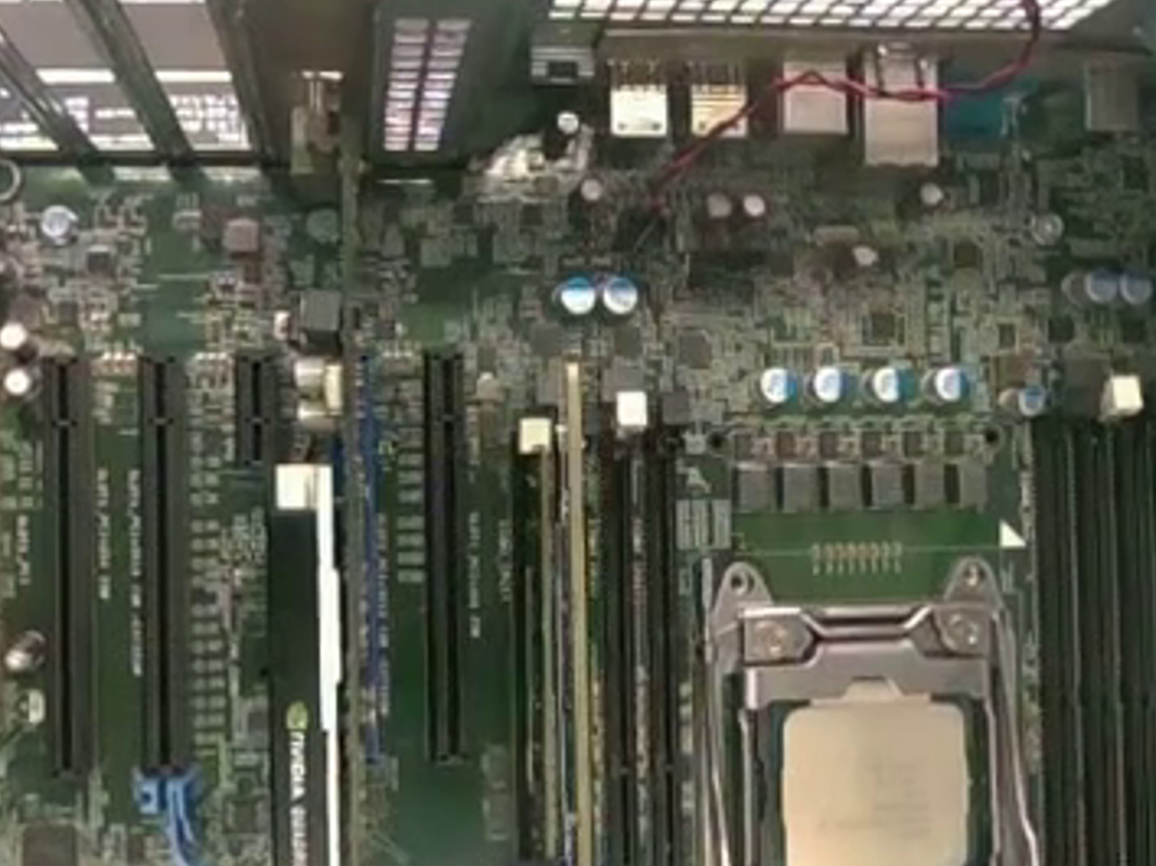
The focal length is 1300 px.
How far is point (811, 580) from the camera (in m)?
0.298
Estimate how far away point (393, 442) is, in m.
0.289
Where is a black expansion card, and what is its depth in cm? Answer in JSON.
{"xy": [302, 733], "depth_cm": 21.7}
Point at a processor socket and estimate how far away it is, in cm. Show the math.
Position in the image: (873, 789)
Opposite edges: (710, 774), (1020, 774)
Apparent span = 1020 − 710 = 310 px
Actual span ≈ 7.3 cm
Distance from the camera = focal length × actual span / apparent span = 1300 × 7.3 / 310 = 30.6 cm
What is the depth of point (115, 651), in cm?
28.1
